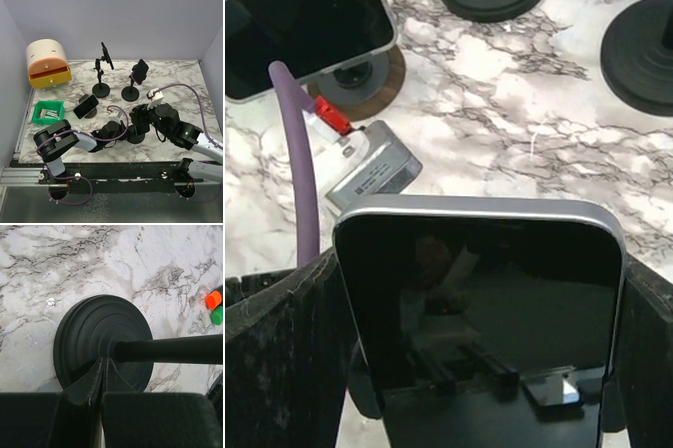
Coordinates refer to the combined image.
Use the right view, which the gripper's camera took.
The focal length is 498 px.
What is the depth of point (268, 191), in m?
0.431
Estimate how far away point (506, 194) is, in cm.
39.8
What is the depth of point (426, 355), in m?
0.134
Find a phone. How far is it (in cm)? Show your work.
Location: (478, 330)
Edges: (358, 344), (617, 344)
Apparent span = 617 − 358 = 259 px
True span ≈ 6.9 cm
Depth = focal length × true span ÷ apparent span = 498 × 6.9 ÷ 259 = 13.3 cm
